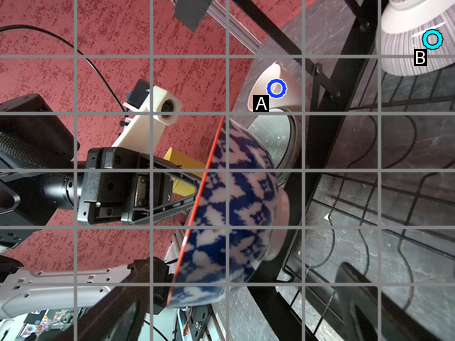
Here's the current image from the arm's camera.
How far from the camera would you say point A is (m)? 0.292 meters
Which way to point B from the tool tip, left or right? right
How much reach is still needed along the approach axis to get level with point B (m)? 0.145 meters
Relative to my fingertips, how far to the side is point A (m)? right by 0.057 meters
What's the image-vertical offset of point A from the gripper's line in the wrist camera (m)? up by 0.054 meters
